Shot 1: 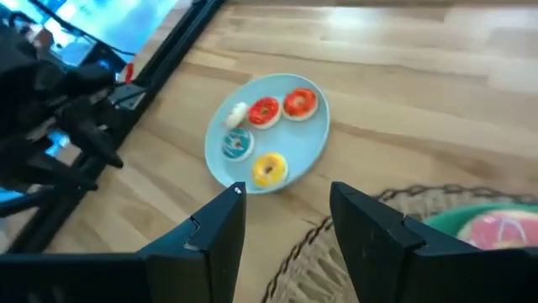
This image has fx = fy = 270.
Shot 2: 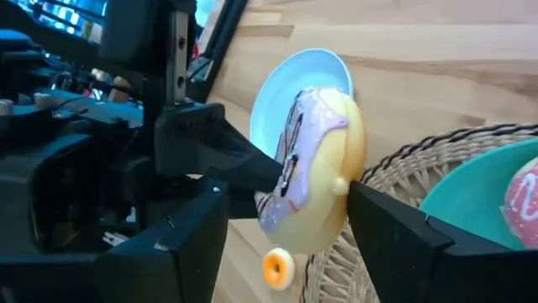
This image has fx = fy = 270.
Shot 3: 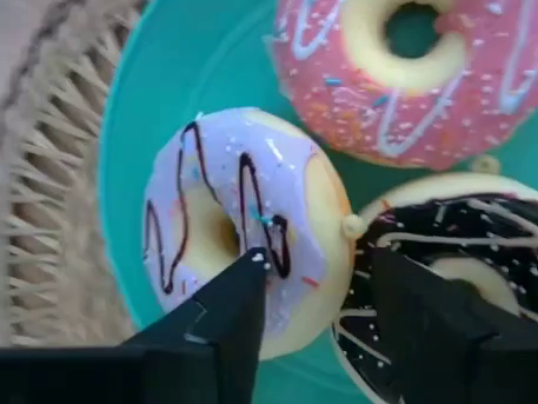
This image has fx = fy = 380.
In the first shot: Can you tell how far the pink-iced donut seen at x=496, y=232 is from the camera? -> Approximately 204 millimeters
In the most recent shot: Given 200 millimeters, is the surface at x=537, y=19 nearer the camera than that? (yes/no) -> Yes
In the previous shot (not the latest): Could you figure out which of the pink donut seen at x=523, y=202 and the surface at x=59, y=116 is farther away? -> The pink donut seen at x=523, y=202
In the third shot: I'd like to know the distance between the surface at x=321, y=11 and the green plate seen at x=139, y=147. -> Approximately 79 millimeters
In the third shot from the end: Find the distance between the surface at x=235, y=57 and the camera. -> Approximately 494 millimeters
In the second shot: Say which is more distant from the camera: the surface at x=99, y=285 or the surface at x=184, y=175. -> The surface at x=184, y=175
